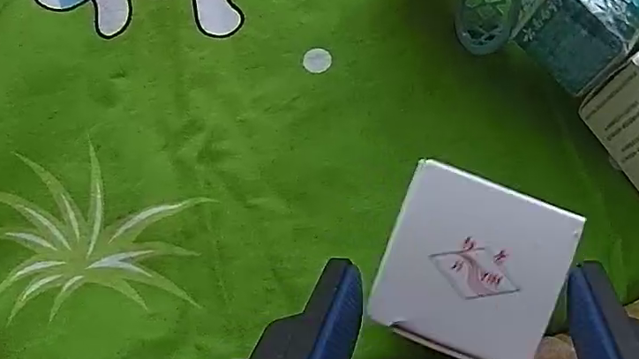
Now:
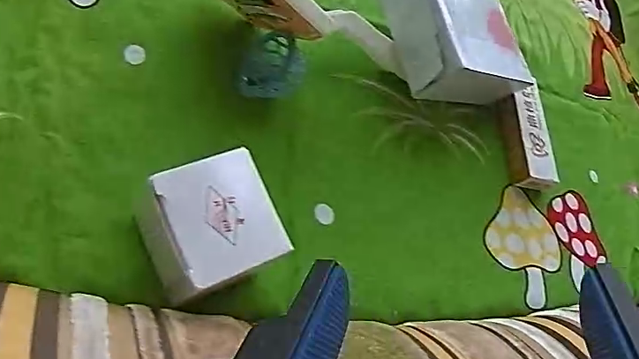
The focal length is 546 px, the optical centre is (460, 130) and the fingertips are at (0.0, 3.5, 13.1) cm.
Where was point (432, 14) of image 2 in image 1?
out of view
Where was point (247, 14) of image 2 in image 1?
out of view
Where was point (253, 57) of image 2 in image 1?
[466, 5]
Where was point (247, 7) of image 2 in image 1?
out of view
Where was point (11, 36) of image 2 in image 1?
[155, 109]
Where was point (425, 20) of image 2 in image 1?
out of view
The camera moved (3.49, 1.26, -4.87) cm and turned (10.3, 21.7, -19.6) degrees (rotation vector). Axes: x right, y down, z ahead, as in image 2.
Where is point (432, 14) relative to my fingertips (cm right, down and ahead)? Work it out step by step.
Same point in image 1: out of view, so can't triangulate
Depth ~ 27.2 cm
Right of the camera = (x - centre x) * depth / focal length = (432 - 460) * 27.2 / 546 = -1.4 cm
Down from the camera = (y - centre y) * depth / focal length = (14 - 130) * 27.2 / 546 = -5.8 cm
Offset = (right, down, depth) - fingertips = (-1.4, -5.8, 27.2) - (0.0, 3.5, 13.1) = (-1.4, -9.3, 14.1) cm
Would closing now pinch that exact spot? no
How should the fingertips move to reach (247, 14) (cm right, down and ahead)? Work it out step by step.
Same point in image 1: out of view, so can't triangulate
Depth ~ 23.9 cm
Right of the camera ~ -10.0 cm
Down from the camera ~ -5.5 cm
Offset = (right, down, depth) - fingertips = (-10.0, -5.5, 23.9) - (0.0, 3.5, 13.1) = (-10.0, -9.0, 10.8) cm
Would closing now pinch that exact spot? no
